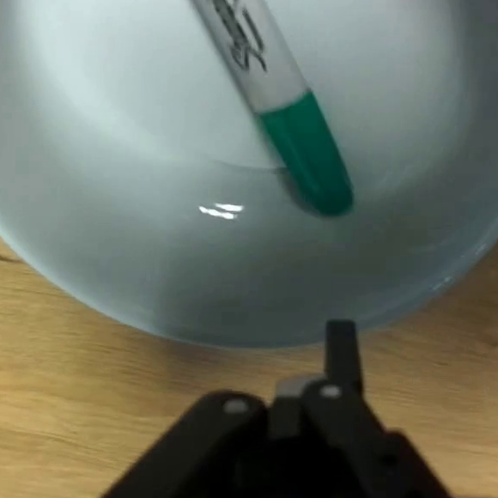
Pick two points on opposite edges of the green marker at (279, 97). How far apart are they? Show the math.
Physical size ≈ 2.1 cm
Edge pixels: (255, 111), (306, 84)
Size in pixels = sqrt((306 - 255)^2 + (111 - 84)^2) = 58 px
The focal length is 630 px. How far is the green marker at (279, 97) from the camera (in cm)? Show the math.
Distance = focal length * physical size / size in pixels = 630 * 2.1 / 58 = 22.8 cm
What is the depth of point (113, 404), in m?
0.331
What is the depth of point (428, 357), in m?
0.321
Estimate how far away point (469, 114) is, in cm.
22.0
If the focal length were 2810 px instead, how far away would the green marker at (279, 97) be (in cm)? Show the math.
Distance = focal length * physical size / size in pixels = 2810 * 2.1 / 58 = 101.7 cm
